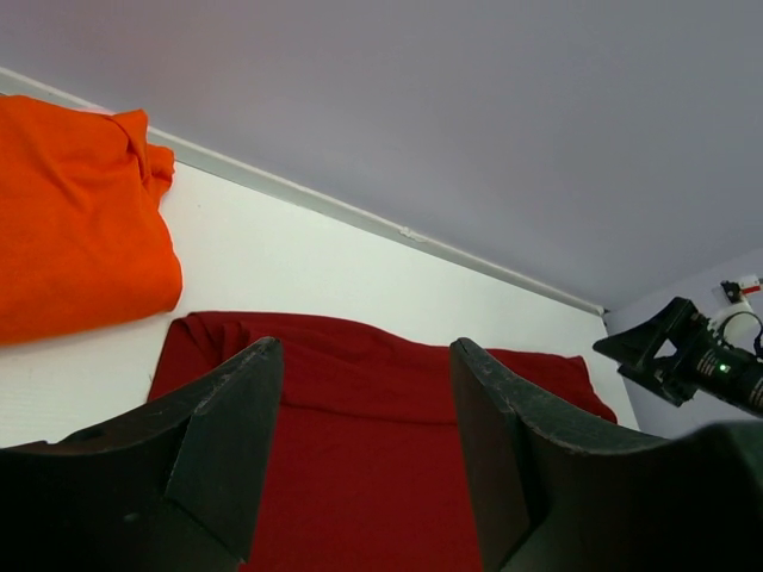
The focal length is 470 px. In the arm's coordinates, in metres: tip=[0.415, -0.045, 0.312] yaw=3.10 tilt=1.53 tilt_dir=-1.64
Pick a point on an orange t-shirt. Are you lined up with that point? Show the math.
Orange t-shirt: pixel (72, 215)
Where the gripper would land if it went straight down: (151, 505)
Gap right in the picture ≈ -0.121 m
Gap up in the picture ≈ 0.179 m
Picture right, in the arm's axes = (cos(yaw), sin(yaw)) = (cos(3.10), sin(3.10)) = (-0.999, 0.042)
Picture up, in the arm's axes = (-sin(yaw), cos(yaw)) = (-0.042, -0.999)
Move = gap right · picture right + gap up · picture up = -0.121 · (-0.999, 0.042) + 0.179 · (-0.042, -0.999) = (0.113, -0.184) m
Goal = tip + move = (0.415, -0.045) + (0.113, -0.184) = (0.528, -0.229) m
Length of the move = √(0.113² + (-0.184)²) = 0.216 m
Lined up (within 0.02 m)? 0.216 ≥ 0.02, so no
